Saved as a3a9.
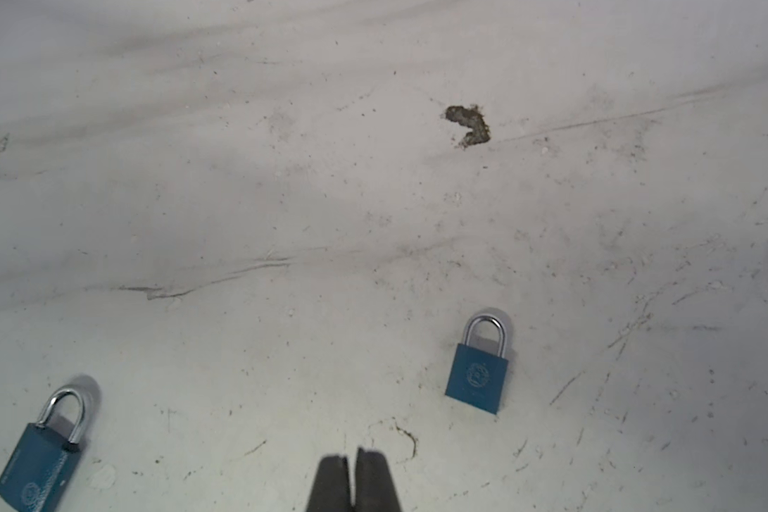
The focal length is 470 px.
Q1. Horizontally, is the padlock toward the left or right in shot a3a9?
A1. left

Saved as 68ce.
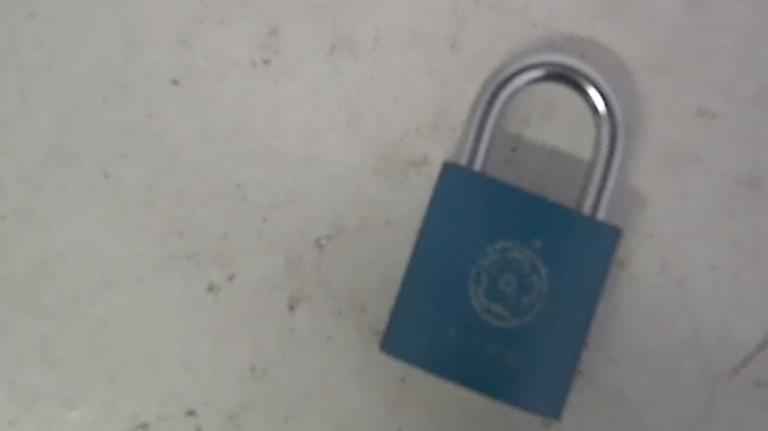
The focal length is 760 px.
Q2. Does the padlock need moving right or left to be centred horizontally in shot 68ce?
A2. left

